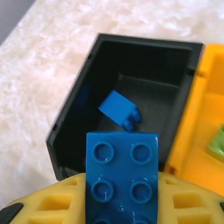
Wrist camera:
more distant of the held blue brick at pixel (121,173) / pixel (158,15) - Pixel (158,15)
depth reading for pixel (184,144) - 0.144 m
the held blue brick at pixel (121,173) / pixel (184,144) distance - 0.090 m
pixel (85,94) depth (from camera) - 0.214 m
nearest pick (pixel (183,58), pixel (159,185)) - Pixel (159,185)
